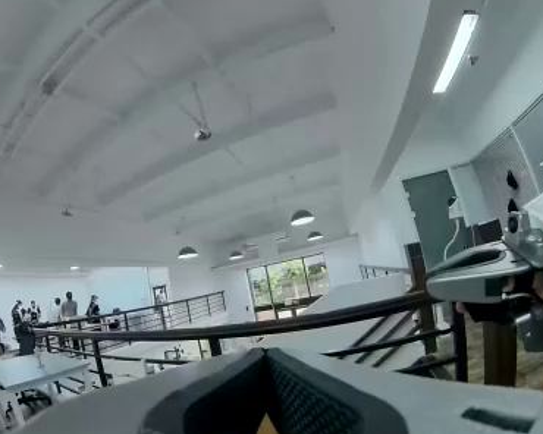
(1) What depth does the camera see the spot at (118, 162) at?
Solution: About 358.0 centimeters.
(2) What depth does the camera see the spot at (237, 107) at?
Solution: About 326.6 centimeters.
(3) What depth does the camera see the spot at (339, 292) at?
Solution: About 252.6 centimeters.
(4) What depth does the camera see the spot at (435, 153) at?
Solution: About 349.2 centimeters.
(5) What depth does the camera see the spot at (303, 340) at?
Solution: About 242.5 centimeters.
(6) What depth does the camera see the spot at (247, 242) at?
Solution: About 667.9 centimeters.
